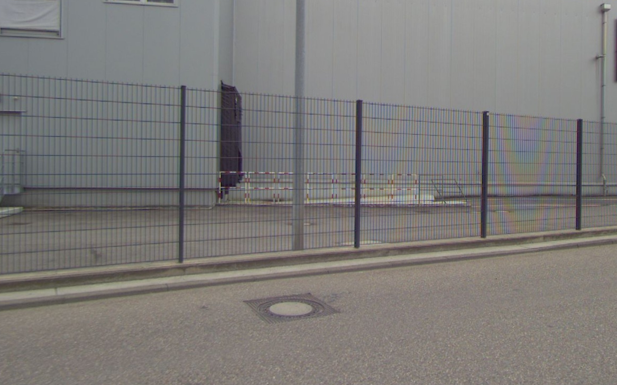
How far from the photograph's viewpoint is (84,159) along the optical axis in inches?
661

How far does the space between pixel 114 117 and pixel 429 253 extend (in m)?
12.4

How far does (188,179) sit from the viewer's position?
55.8 feet

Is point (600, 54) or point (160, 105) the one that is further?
point (600, 54)

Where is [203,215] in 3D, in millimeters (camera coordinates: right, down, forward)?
(-2751, 565, 14258)

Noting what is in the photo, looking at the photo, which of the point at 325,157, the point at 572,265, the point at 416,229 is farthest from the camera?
the point at 325,157

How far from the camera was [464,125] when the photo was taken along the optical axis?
23.6 meters

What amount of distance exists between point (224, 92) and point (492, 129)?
12.8 metres

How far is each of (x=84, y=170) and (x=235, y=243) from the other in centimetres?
1015

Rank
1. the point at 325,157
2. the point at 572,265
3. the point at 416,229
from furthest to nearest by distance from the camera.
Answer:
1. the point at 325,157
2. the point at 416,229
3. the point at 572,265

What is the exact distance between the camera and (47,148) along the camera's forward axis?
16699 millimetres

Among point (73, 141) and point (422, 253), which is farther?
point (73, 141)

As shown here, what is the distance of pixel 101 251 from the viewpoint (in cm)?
811

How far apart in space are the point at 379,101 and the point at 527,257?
16.4m

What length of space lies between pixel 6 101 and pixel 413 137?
1552cm

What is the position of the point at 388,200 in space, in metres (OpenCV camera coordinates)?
(2.84, 0.27, 18.19)

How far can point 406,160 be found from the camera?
2350cm

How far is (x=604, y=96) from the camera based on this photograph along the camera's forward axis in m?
24.0

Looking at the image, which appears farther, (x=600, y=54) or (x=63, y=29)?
(x=600, y=54)

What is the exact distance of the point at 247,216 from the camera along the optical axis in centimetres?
1351

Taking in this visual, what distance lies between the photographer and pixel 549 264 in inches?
280

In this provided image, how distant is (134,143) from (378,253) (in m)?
11.5

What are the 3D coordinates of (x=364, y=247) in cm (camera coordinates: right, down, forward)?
(82, 77, 757)
